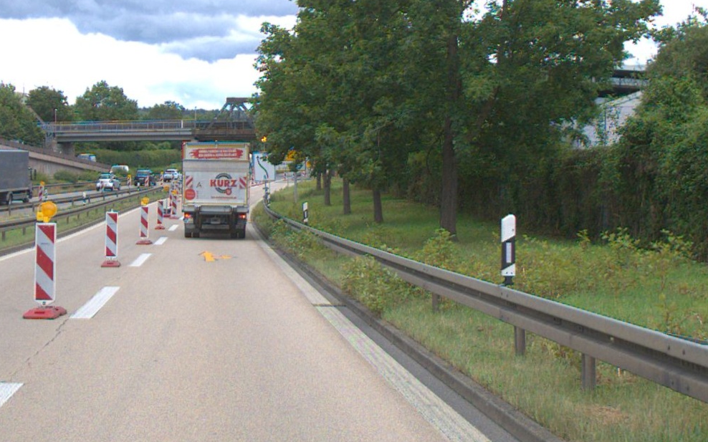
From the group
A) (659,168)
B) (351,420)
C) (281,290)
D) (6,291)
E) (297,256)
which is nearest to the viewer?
(351,420)

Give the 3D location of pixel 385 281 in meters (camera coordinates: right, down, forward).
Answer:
(0.42, 0.78, 15.83)

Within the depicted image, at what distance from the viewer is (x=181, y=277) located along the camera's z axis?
24255 millimetres

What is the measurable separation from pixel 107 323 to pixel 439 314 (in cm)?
443

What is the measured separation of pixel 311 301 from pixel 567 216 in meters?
16.5

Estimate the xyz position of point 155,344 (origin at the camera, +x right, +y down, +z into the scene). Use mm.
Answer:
(-2274, 1354, 13175)

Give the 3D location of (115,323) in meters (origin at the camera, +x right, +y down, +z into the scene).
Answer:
(-3.20, 1.31, 15.28)

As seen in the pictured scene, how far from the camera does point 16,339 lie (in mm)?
13241

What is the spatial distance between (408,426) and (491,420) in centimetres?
69

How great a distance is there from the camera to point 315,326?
50.5ft

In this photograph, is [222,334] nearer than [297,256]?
Yes

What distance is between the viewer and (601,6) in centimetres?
2879

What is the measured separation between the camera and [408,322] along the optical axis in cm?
1406

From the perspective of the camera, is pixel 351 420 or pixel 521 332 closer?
pixel 351 420

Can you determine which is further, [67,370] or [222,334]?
[222,334]

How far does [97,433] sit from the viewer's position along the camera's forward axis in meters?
8.01

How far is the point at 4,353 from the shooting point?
39.1 ft

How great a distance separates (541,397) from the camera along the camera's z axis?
8.48m

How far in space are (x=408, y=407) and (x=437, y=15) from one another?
1969 centimetres

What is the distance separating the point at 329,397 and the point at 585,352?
211 centimetres

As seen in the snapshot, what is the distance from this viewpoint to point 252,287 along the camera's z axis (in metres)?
21.9

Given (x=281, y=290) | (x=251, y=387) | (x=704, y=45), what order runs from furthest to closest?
(x=704, y=45) > (x=281, y=290) > (x=251, y=387)

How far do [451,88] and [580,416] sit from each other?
2397cm
